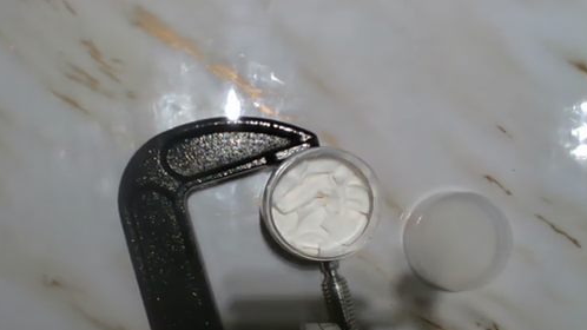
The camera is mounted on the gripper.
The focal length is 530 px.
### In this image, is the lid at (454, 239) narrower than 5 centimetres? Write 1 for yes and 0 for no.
0

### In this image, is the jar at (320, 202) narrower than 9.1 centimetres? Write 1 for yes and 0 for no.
1

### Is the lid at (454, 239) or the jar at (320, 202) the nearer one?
jar

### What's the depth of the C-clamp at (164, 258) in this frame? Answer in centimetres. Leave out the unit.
35.3

